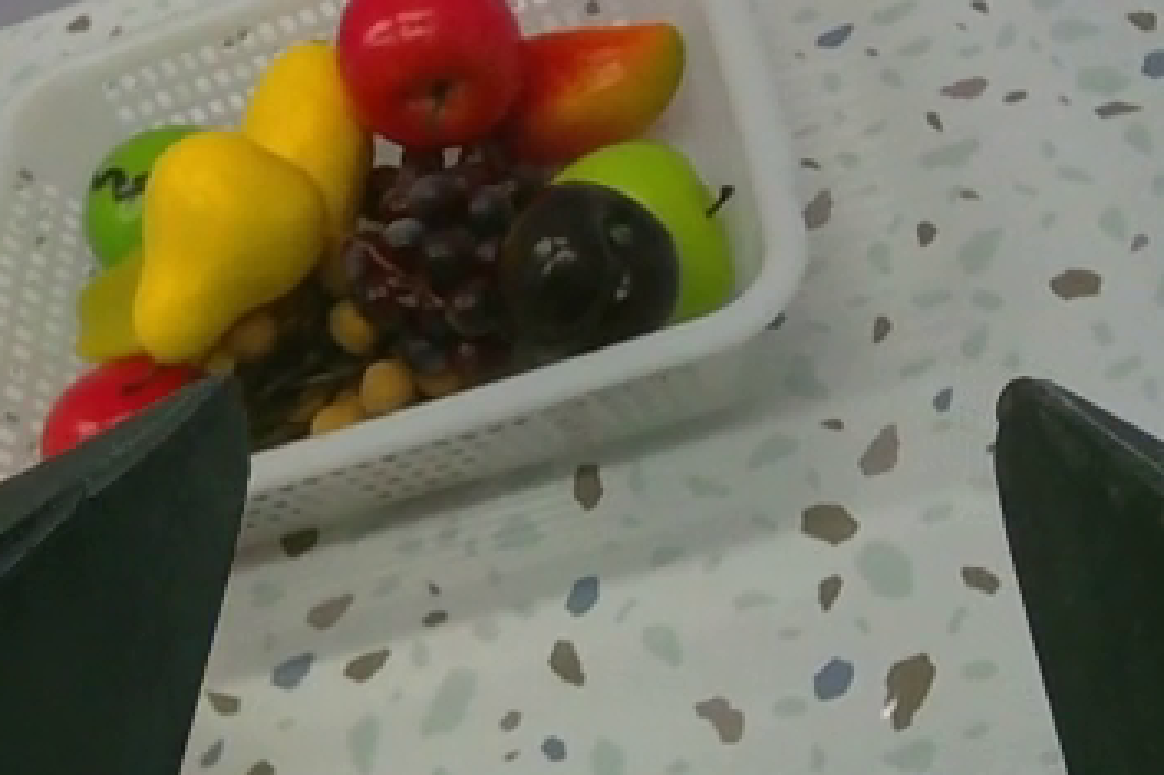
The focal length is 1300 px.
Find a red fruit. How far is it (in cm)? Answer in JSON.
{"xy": [430, 41], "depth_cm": 52.5}
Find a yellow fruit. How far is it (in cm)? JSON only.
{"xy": [232, 222], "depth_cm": 47.0}
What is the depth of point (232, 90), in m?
0.619
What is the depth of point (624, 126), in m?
0.576
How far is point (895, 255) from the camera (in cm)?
53.7
